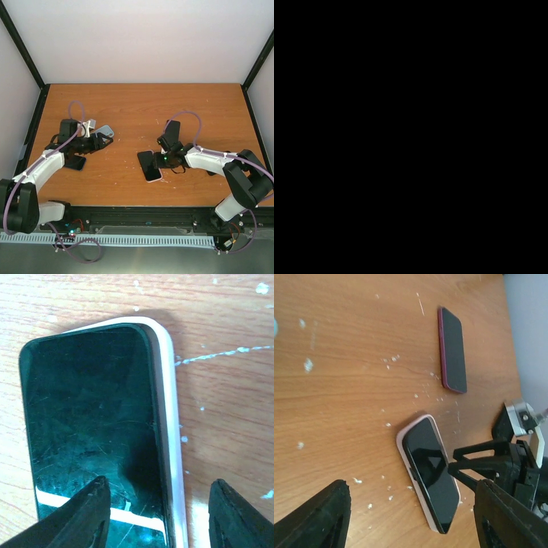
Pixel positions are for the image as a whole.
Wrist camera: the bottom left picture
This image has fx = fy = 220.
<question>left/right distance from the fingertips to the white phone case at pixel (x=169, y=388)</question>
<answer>Right: 0.004 m.</answer>
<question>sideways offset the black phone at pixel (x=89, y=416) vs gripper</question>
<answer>Left: 0.035 m.</answer>
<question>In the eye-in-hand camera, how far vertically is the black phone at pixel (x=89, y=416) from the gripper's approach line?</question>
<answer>Up: 0.020 m.</answer>
